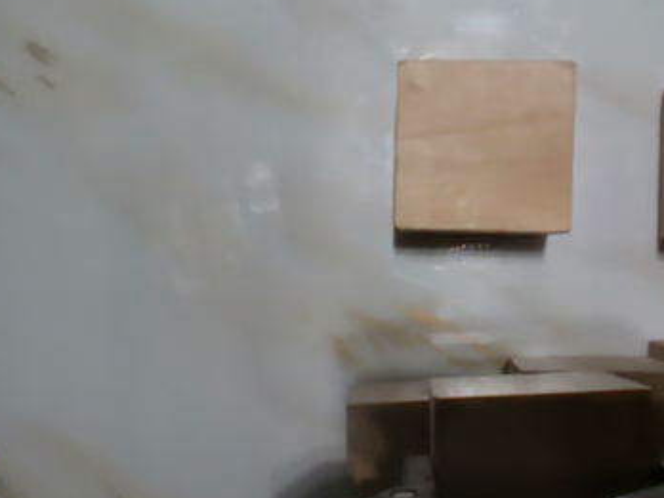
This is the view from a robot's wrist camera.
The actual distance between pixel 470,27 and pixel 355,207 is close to 7.1cm.
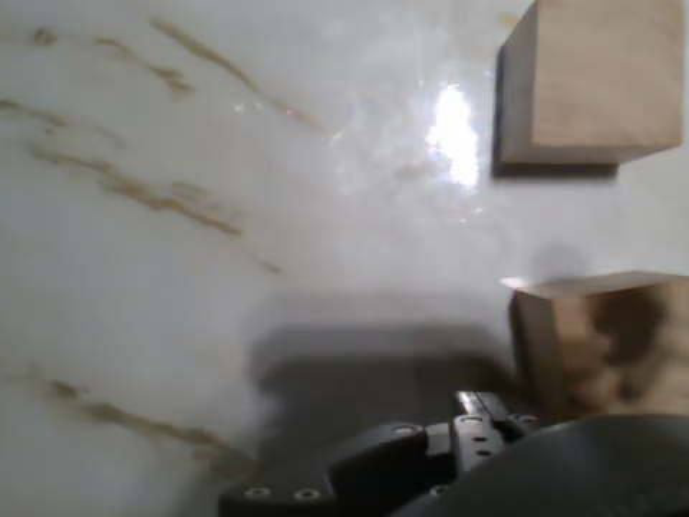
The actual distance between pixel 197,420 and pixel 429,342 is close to 9.0cm.
